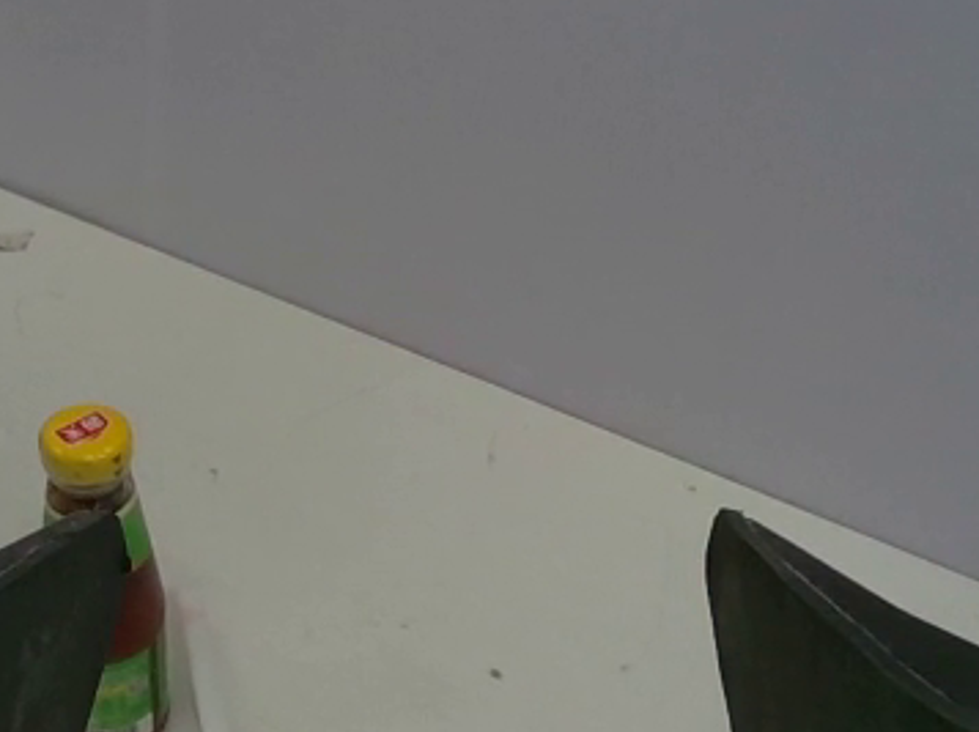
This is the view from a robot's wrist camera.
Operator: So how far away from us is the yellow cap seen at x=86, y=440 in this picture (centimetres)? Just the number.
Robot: 39
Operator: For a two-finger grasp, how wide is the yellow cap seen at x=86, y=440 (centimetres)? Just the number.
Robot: 3
